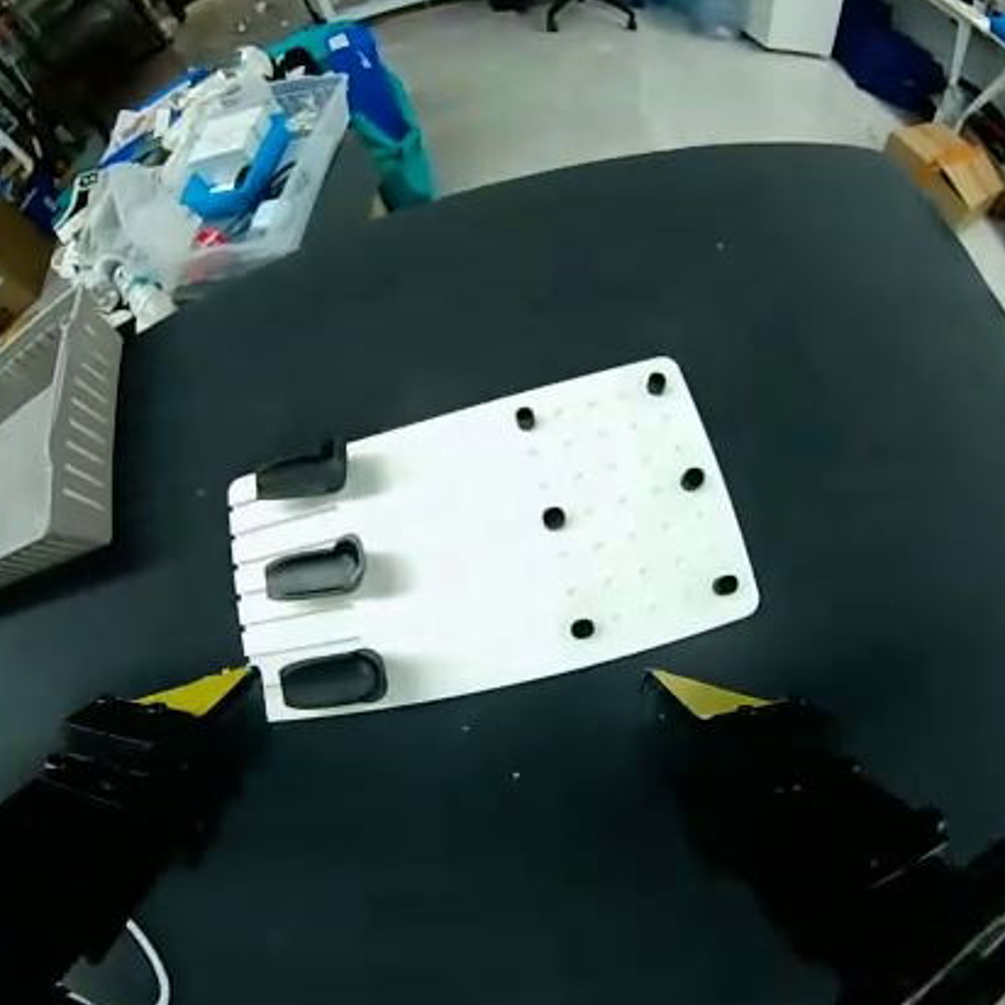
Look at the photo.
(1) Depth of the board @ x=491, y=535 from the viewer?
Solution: 11.1 inches
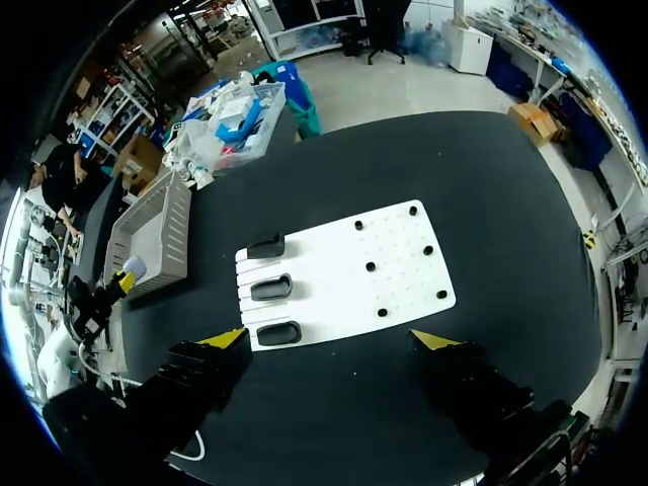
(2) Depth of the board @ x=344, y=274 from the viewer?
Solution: 11.1 inches
